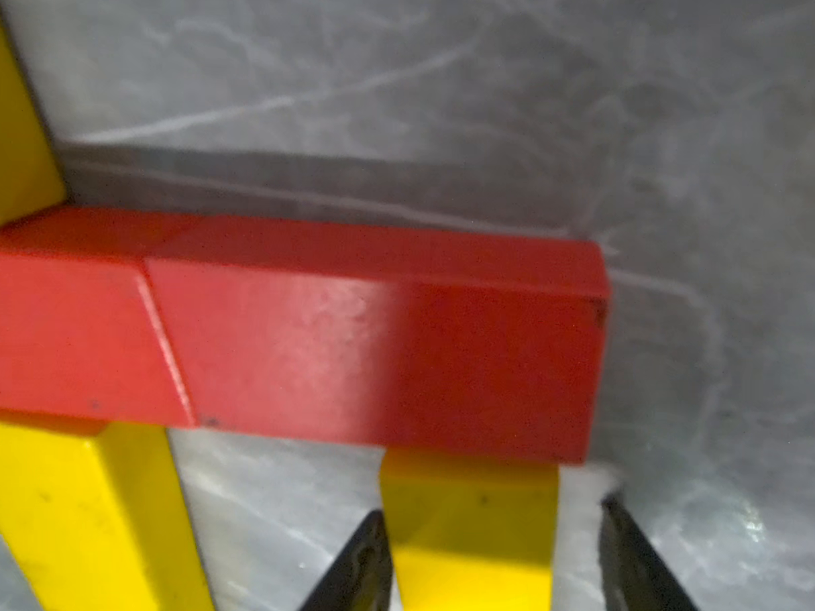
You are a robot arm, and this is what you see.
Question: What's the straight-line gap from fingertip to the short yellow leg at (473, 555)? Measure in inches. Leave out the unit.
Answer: 0.6

